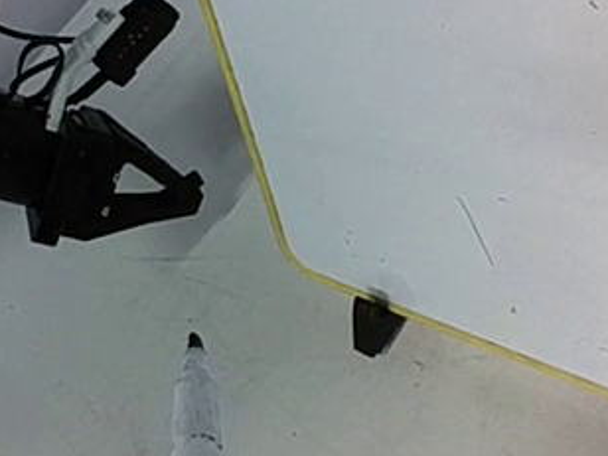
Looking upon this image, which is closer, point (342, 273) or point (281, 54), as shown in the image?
point (281, 54)

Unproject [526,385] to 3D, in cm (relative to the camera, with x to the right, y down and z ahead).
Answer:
(10.8, 7.5, 31.1)

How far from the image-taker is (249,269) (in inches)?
16.33

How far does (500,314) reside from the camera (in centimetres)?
28.8

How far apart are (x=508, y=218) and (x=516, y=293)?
4.0 centimetres

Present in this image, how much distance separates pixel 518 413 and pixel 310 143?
16.0 centimetres

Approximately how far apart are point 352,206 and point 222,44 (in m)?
0.092

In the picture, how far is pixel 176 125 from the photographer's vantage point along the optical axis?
0.512 meters

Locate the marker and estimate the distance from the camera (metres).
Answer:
(194, 443), 0.106 metres

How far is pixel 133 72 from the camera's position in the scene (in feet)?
1.169

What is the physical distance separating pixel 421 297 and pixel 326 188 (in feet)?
0.222

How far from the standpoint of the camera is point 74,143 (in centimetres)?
33.1

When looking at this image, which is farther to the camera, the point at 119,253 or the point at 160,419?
the point at 119,253

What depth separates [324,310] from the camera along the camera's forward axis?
1.240 feet

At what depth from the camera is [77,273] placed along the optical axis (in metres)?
0.477

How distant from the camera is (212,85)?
51.9cm

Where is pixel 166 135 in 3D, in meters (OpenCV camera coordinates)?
(-0.105, -0.072, 0.512)

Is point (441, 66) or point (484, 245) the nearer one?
point (441, 66)
